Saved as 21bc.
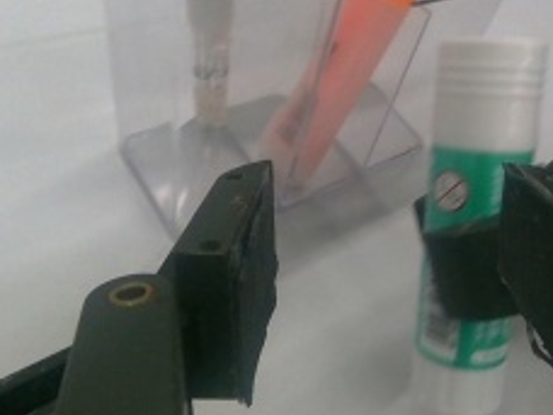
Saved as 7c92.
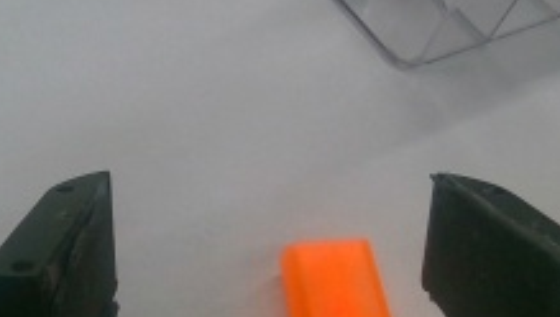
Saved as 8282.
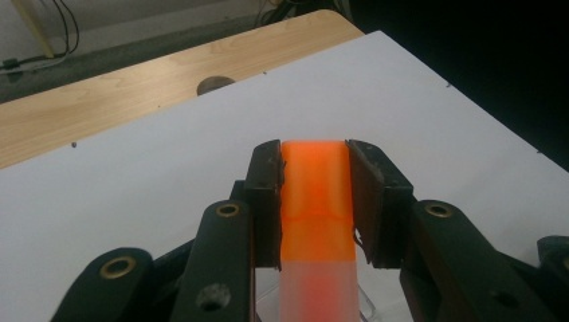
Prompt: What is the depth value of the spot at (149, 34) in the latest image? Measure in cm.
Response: 143.2 cm

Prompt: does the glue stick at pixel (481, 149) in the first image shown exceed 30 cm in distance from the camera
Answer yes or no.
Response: no

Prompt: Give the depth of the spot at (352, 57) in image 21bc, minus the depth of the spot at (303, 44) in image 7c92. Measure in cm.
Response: -5.4 cm

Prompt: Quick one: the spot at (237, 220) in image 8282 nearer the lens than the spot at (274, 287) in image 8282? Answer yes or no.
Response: yes

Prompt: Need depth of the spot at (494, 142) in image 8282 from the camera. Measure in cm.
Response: 31.8 cm

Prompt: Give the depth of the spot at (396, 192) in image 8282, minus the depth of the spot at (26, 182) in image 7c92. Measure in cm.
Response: -7.8 cm

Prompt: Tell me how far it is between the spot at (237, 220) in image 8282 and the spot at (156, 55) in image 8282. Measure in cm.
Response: 152.2 cm

